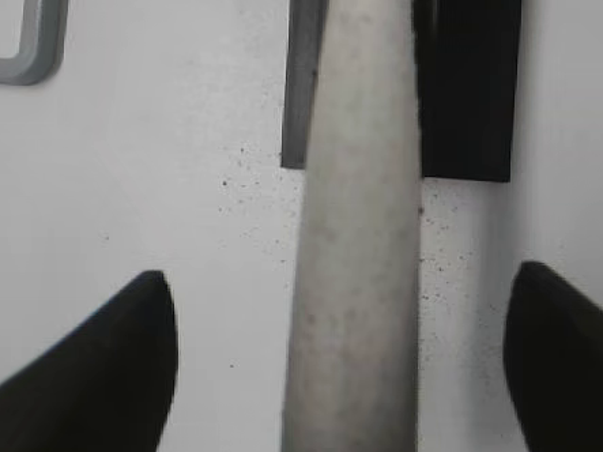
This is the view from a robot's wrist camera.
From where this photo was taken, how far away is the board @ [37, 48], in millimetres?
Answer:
242 millimetres
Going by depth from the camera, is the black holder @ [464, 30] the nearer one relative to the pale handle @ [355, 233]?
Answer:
no
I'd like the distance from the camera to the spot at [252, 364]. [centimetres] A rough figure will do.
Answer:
24 centimetres
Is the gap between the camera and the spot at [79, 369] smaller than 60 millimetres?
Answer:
no
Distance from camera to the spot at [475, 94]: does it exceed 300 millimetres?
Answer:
no
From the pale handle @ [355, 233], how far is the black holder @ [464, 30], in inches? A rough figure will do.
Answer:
6 inches
